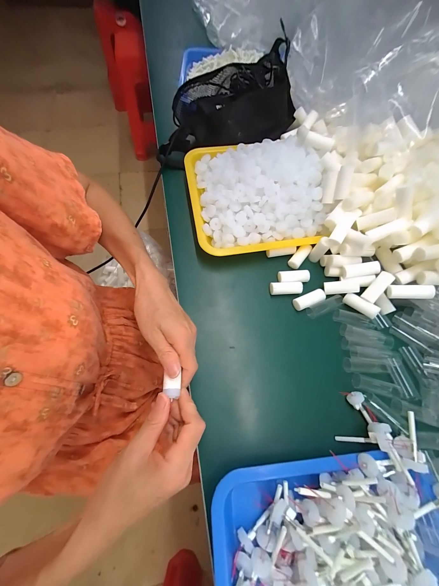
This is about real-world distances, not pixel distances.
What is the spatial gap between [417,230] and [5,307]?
483mm

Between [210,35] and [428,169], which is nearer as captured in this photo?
[428,169]

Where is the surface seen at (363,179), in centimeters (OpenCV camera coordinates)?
(23.9, -18.9, 35.6)

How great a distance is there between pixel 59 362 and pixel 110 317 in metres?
0.181

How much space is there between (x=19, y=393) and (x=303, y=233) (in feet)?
1.399

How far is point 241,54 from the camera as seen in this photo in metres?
0.525

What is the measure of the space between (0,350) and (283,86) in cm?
62.2

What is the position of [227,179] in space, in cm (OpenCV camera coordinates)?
(1.4, -20.3, 38.3)

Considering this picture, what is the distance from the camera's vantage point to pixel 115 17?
121.8 cm

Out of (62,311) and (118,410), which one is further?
(118,410)

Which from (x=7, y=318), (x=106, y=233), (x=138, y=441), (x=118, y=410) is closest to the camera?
(x=7, y=318)

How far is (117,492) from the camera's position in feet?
0.600

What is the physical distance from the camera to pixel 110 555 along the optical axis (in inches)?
30.25

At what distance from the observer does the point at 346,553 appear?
20.9 cm

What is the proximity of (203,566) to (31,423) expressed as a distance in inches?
37.31

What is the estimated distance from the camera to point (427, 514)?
0.752 feet

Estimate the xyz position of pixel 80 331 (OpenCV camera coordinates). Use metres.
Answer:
(-0.150, 0.042, 0.232)

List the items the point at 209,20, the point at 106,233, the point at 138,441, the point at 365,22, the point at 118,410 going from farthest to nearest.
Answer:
the point at 209,20 > the point at 365,22 > the point at 118,410 > the point at 106,233 > the point at 138,441

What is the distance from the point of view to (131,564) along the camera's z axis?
2.526ft

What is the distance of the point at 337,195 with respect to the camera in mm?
364

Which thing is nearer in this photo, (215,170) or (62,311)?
(62,311)

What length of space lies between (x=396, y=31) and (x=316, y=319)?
0.641 metres

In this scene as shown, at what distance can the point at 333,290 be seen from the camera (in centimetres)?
35.7
